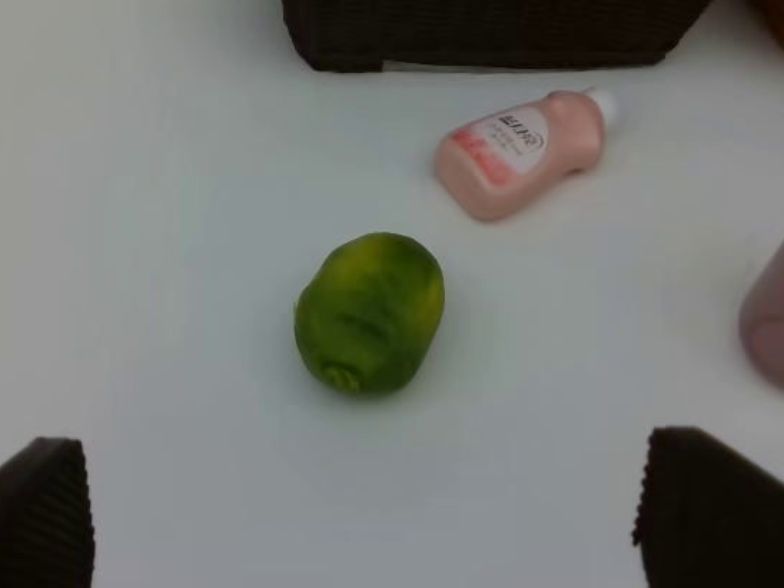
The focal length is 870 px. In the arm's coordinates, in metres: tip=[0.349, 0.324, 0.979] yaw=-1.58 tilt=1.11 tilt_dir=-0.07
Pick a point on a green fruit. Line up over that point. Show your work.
Green fruit: pixel (369, 314)
Spot straight below the gripper: below the image
Gap right in the image ≈ 0.033 m
Gap up in the image ≈ 0.154 m
Image right, in the arm's axes = (cos(yaw), sin(yaw)) = (cos(-1.58), sin(-1.58)) = (-0.009, -1.000)
Image up, in the arm's axes = (-sin(yaw), cos(yaw)) = (1.000, -0.009)
Move = gap right * image right + gap up * image up = 0.033 * (-0.009, -1.000) + 0.154 * (1.000, -0.009) = (0.154, -0.034) m
New position = tip + move = (0.349, 0.324) + (0.154, -0.034) = (0.503, 0.290) m
Distance to move = sqrt(0.154^2 + (-0.034)^2) = 0.158 m
Already lined up (within 0.02 m)? 0.158 >= 0.02, so no
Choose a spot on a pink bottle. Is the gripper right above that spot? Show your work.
Pink bottle: pixel (522, 155)
Spot straight below the gripper: below the image
Gap right in the image ≈ 0.113 m
Gap up in the image ≈ 0.260 m
Image right, in the arm's axes = (cos(yaw), sin(yaw)) = (cos(-1.58), sin(-1.58)) = (-0.009, -1.000)
Image up, in the arm's axes = (-sin(yaw), cos(yaw)) = (1.000, -0.009)
Move = gap right * image right + gap up * image up = 0.113 * (-0.009, -1.000) + 0.260 * (1.000, -0.009) = (0.259, -0.115) m
New position = tip + move = (0.349, 0.324) + (0.259, -0.115) = (0.608, 0.209) m
Distance to move = sqrt(0.259^2 + (-0.115)^2) = 0.283 m
Lined up (within 0.02 m)? 0.283 >= 0.02, so no
